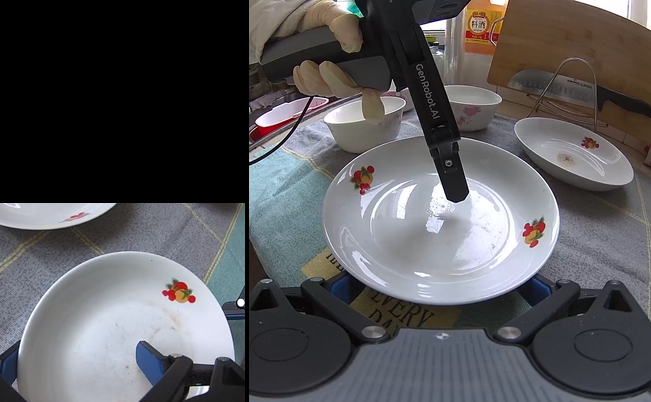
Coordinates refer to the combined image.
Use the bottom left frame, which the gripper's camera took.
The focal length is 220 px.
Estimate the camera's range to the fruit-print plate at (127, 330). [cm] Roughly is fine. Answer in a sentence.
From the viewpoint of this photo, the fruit-print plate at (127, 330) is 17 cm away.
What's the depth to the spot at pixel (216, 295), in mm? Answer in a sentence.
The depth of the spot at pixel (216, 295) is 242 mm.
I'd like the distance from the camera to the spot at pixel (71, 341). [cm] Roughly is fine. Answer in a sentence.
In camera coordinates, the spot at pixel (71, 341) has a depth of 15 cm.
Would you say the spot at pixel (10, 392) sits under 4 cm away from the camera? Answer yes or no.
No
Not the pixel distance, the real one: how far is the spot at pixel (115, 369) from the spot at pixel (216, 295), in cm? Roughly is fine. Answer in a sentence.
As the crow flies, the spot at pixel (115, 369) to the spot at pixel (216, 295) is 15 cm.
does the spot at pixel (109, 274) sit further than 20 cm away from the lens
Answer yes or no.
No
